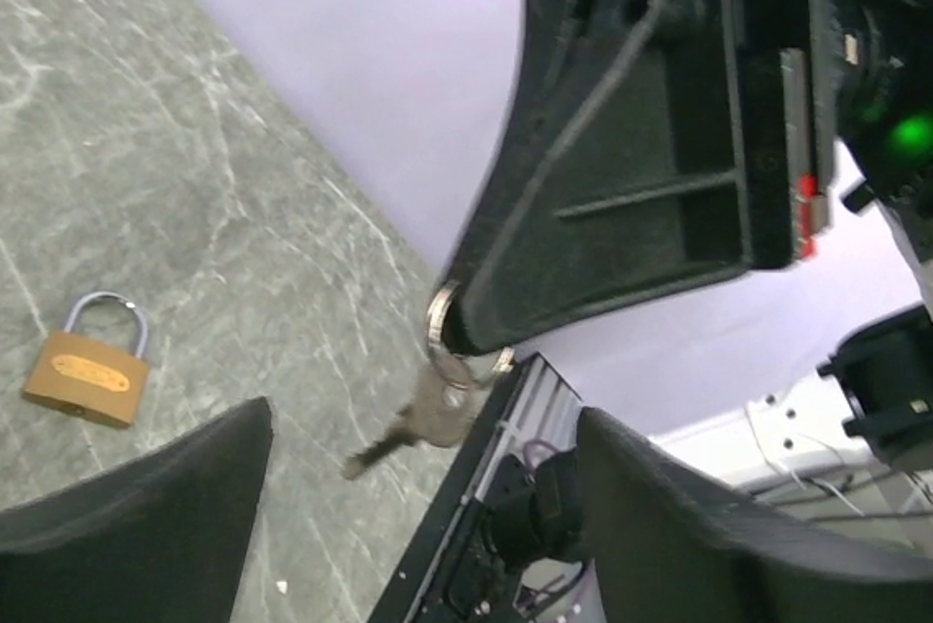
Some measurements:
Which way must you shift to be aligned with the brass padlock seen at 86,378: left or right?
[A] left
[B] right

A

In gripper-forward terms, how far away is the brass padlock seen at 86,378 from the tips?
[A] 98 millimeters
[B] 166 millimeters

B

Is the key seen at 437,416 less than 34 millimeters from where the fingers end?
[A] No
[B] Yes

B

